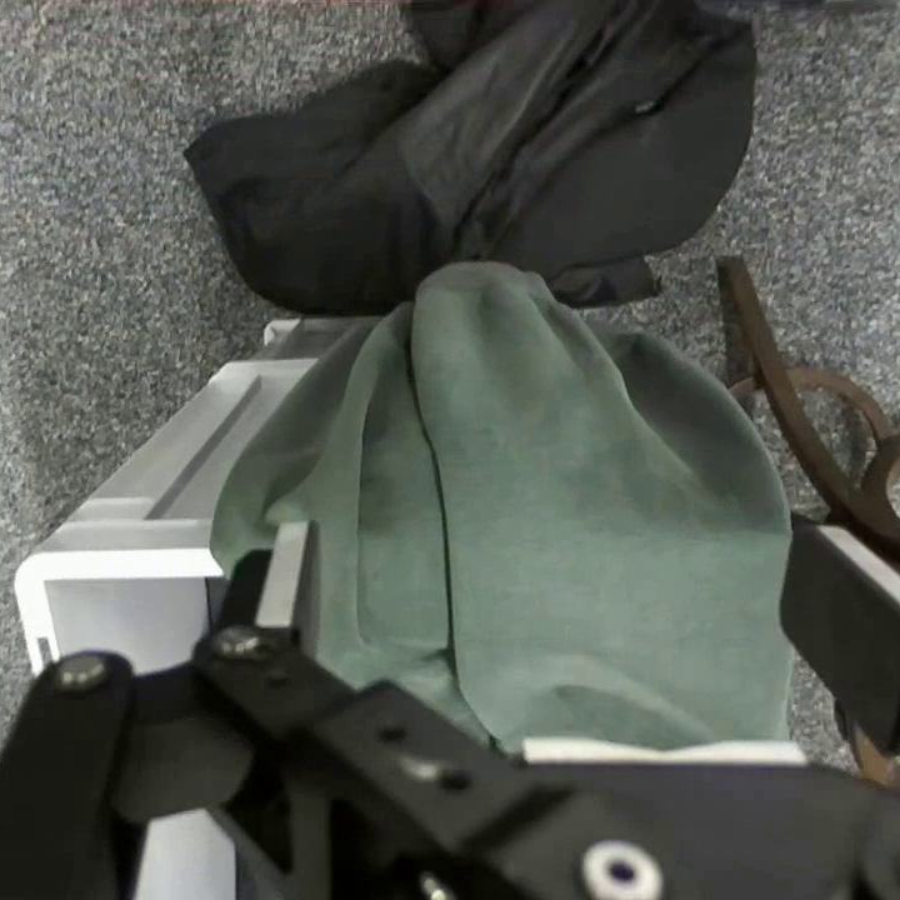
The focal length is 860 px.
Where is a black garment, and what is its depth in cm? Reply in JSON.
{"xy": [519, 164], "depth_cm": 88.3}
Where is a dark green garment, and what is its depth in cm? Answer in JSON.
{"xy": [533, 426], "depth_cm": 44.7}
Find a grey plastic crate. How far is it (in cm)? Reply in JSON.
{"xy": [133, 531], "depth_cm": 46.3}
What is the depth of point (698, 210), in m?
0.936
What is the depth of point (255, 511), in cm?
43.5
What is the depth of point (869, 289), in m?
1.089
